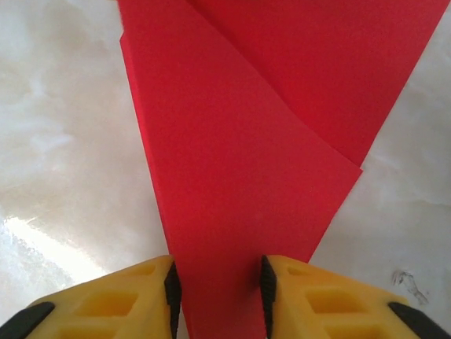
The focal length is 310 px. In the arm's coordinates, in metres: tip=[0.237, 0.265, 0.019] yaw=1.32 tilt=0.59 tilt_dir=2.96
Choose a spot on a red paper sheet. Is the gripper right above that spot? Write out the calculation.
Red paper sheet: at (248, 185)
Spot straight below the gripper: (222, 270)
Error right in the picture ~ 0.008 m
Error up in the picture ~ 0.025 m
Picture right, in the arm's axes = (cos(yaw), sin(yaw)) = (cos(1.32), sin(1.32)) = (0.248, 0.969)
Picture up, in the arm's axes = (-sin(yaw), cos(yaw)) = (-0.969, 0.248)
Move = error right * picture right + error up * picture up = 0.008 * (0.248, 0.969) + 0.025 * (-0.969, 0.248) = (-0.022, 0.014) m
New position = tip + move = (0.237, 0.265) + (-0.022, 0.014) = (0.215, 0.279) m
Length of the move = sqrt((-0.022)**2 + 0.014**2) = 0.026 m
Lined up (within 0.02 m)? 0.026 >= 0.02, so no
